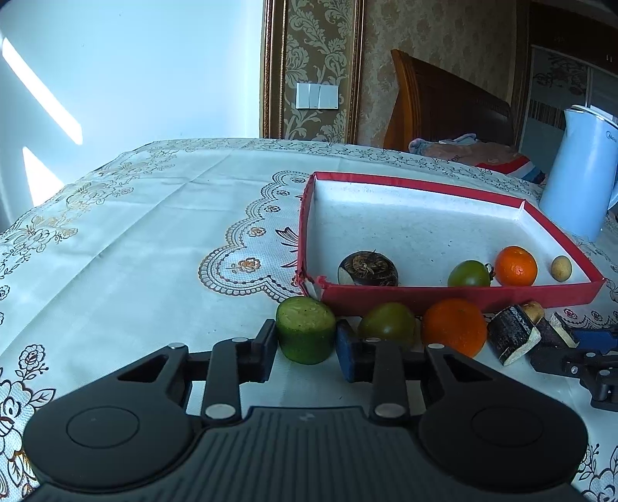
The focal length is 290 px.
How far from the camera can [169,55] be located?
604 millimetres

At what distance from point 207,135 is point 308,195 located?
68.1 cm

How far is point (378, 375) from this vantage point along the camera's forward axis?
76mm

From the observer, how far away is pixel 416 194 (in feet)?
1.087

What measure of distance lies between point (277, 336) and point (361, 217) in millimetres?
198

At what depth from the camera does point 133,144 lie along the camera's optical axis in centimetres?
69.3

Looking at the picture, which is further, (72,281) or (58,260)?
(58,260)

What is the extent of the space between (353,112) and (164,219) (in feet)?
3.091

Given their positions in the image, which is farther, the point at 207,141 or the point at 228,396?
the point at 207,141

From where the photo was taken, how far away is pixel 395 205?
0.336 meters

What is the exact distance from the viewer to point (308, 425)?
0.182ft

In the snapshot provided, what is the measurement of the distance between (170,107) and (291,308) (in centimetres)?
81.5

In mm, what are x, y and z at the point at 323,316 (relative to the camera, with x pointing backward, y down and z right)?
(-142, 30, 9)

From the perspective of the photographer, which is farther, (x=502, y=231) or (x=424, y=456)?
(x=502, y=231)

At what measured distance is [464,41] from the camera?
1228 mm

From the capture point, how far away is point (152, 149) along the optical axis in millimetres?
556

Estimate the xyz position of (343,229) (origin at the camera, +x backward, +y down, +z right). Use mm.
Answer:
(-284, -27, 37)

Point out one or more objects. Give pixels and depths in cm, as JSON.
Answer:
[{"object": "tablecloth", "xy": [154, 239], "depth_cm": 25.5}, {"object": "red tray", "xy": [399, 295], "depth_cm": 16.6}, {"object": "green tomato", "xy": [387, 323], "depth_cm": 15.0}, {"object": "orange", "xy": [454, 332], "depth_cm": 14.4}, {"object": "green cucumber chunk", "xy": [305, 334], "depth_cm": 13.7}]
